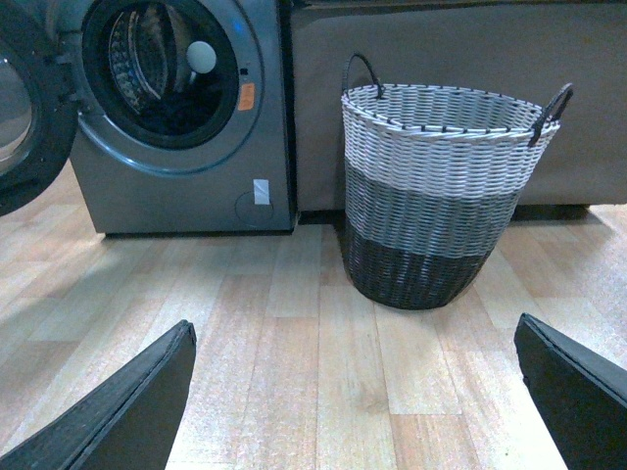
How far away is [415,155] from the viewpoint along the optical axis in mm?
697

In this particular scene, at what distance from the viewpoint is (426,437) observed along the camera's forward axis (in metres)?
0.628

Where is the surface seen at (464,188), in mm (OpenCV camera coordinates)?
(275, -94, 709)

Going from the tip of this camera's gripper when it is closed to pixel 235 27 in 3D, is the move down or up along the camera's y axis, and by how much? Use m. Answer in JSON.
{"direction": "up", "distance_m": 0.481}

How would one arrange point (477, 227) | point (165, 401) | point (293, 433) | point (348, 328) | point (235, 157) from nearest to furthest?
1. point (165, 401)
2. point (293, 433)
3. point (477, 227)
4. point (348, 328)
5. point (235, 157)

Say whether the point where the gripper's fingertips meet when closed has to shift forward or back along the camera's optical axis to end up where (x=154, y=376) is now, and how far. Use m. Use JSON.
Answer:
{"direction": "back", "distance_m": 0.019}

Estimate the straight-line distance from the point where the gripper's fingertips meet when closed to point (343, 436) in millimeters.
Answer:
615

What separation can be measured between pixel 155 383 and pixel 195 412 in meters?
0.675

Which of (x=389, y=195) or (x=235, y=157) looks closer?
(x=389, y=195)

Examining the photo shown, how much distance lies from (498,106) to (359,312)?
0.562m

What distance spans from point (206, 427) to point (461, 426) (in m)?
0.427

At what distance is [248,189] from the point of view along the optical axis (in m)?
1.024

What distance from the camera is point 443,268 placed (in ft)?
2.656

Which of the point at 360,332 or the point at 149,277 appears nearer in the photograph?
the point at 360,332

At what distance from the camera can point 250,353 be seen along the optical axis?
0.797m

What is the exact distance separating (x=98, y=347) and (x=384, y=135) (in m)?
0.729

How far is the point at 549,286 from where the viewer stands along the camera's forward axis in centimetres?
95.8

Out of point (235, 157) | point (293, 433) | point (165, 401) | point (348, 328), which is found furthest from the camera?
point (235, 157)

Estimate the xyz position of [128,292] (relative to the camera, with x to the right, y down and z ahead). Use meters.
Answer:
(-0.468, 0.133, 0.982)

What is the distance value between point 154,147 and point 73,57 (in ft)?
0.800

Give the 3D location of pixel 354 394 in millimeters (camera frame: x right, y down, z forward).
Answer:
(73, 281, 707)

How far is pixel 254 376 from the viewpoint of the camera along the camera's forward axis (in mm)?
747

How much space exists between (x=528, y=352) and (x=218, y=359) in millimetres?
762

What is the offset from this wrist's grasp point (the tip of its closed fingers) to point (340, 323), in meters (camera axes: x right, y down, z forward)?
(0.051, 0.164, 0.768)

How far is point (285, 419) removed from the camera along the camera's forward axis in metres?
0.665

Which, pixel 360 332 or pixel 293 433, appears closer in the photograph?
pixel 293 433

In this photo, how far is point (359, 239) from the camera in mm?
880
